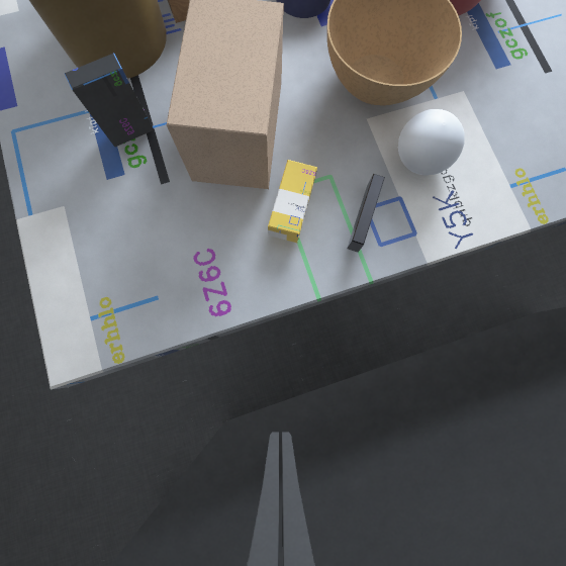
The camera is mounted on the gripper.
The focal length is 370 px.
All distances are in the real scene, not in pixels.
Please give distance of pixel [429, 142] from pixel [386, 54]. 0.128 m.
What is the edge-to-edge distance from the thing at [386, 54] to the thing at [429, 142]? 0.015 m.
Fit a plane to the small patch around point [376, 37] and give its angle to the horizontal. 53 degrees.
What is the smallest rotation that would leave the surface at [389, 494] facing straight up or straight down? 90 degrees.
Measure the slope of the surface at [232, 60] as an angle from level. 0 degrees.
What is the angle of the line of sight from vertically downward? 12 degrees.
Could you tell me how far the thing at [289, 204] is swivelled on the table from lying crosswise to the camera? 75 degrees.
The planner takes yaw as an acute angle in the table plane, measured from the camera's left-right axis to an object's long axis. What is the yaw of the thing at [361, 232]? 71 degrees.
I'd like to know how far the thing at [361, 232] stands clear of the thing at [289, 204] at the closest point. 0.042 m.
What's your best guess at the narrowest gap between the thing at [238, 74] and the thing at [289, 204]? 0.011 m.
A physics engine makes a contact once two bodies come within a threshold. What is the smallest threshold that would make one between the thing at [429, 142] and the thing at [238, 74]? 0.107 m.
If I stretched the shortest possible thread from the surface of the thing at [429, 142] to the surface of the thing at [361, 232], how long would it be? 0.023 m.
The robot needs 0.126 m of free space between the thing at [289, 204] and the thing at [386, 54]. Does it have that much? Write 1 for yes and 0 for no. 0
